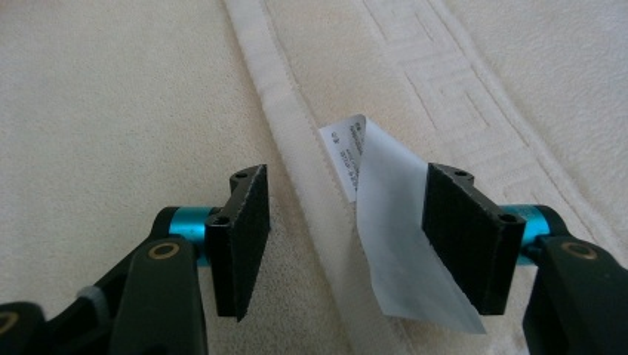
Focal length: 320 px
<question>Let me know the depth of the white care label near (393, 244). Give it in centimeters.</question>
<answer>Maybe 11.9 cm.</answer>
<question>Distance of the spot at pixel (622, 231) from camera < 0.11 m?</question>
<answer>no</answer>
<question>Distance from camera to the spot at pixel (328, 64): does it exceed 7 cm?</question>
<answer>yes</answer>
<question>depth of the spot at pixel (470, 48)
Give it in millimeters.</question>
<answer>Somewhere near 180 mm.</answer>
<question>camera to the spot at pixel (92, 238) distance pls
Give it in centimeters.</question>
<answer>Looks like 13.3 cm.</answer>
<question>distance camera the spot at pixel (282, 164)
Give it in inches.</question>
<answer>The depth is 6.0 in.</answer>
